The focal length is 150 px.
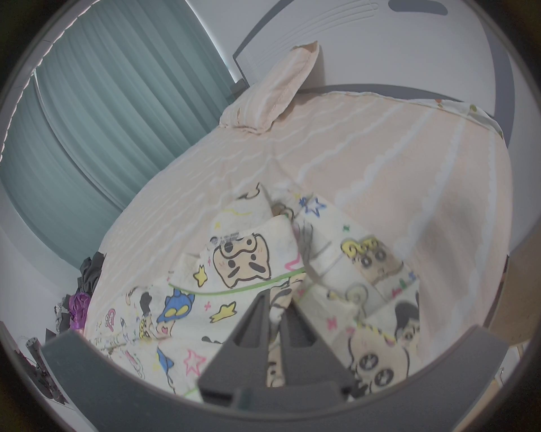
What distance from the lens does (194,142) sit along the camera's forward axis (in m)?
1.26

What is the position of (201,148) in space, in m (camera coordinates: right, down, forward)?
(-0.352, -0.347, 0.665)

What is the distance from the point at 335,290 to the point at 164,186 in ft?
2.39

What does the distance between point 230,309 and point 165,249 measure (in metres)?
0.21

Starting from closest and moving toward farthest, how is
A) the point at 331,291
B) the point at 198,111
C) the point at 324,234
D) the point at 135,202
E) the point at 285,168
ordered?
the point at 331,291, the point at 324,234, the point at 285,168, the point at 135,202, the point at 198,111

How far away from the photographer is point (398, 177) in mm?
130

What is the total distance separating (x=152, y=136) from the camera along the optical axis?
40.45 inches

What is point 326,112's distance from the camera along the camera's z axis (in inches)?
12.64

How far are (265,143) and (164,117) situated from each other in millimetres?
1387

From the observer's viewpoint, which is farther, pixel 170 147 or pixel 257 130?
pixel 170 147

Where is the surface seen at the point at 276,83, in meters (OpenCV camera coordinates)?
(0.022, -0.444, 0.381)

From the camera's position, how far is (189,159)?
649 mm

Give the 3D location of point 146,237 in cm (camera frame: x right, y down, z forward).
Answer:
(-32.7, 5.6, 31.2)

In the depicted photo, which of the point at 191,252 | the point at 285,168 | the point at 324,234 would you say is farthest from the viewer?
the point at 285,168

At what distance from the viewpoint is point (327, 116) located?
30.3 cm

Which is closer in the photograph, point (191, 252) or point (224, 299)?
point (224, 299)

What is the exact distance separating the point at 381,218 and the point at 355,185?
0.172ft

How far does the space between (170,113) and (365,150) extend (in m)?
1.59

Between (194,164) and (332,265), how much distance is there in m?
0.58

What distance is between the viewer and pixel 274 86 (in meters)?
0.38

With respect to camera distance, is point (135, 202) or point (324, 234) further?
point (135, 202)

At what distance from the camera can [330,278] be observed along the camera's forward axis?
0.346 feet

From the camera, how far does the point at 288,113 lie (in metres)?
0.42
